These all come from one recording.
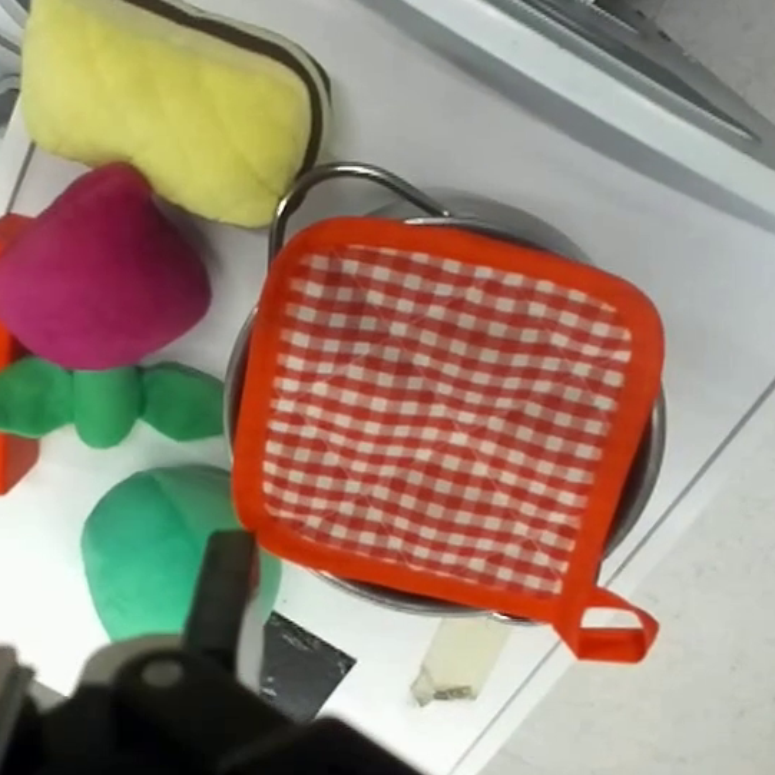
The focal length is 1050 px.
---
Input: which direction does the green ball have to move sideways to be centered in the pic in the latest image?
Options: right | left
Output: right
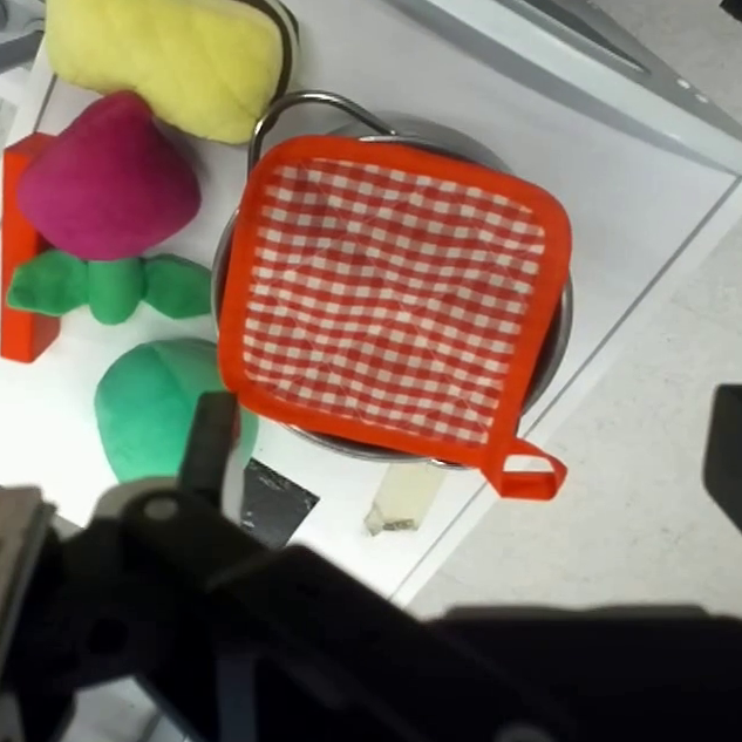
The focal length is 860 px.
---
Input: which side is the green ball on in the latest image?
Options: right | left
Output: left
